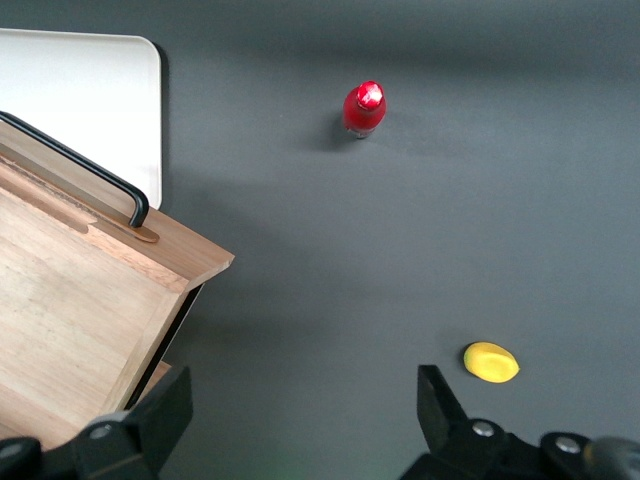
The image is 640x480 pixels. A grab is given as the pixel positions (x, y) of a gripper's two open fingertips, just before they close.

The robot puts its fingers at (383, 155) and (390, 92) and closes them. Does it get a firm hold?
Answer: No

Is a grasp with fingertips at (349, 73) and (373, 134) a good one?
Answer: Yes

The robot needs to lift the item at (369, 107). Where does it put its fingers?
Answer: [[344, 97], [388, 117]]

